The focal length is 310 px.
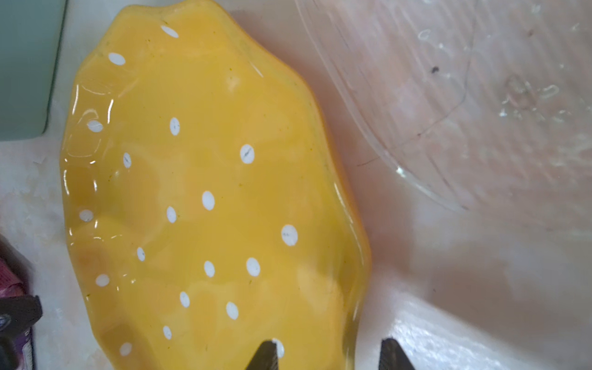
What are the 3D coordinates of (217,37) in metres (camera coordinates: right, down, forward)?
(-0.030, -0.055, 0.126)

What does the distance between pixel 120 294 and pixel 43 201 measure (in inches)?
5.43

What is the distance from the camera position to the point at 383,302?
11.7 cm

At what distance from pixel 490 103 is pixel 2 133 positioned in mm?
290

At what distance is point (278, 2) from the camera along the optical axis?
0.12m

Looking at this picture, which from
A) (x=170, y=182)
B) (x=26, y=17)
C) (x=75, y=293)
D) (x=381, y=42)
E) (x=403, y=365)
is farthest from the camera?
(x=75, y=293)

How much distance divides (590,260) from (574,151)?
0.03m

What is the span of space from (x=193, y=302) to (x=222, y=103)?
98 mm

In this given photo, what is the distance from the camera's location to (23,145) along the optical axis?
0.29m

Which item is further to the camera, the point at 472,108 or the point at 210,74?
the point at 210,74

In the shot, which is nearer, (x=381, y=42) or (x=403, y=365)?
(x=403, y=365)

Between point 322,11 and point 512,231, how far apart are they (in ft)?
0.32

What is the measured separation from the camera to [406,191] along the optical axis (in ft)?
0.35

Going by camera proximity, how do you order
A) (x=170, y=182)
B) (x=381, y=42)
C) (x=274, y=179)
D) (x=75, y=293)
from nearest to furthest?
1. (x=381, y=42)
2. (x=274, y=179)
3. (x=170, y=182)
4. (x=75, y=293)

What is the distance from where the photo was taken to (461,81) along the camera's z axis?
9.1cm

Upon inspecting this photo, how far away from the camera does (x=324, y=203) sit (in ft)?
0.37

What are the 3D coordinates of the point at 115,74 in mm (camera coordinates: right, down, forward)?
(-89, -52, 164)

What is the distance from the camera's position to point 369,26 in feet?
0.34

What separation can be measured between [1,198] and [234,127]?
0.33 meters

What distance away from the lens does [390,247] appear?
112 millimetres

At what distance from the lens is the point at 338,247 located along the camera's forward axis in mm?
112

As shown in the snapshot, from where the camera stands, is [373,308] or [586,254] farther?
[373,308]

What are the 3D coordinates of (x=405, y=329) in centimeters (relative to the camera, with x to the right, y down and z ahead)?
(4.2, 5.1, 11.3)
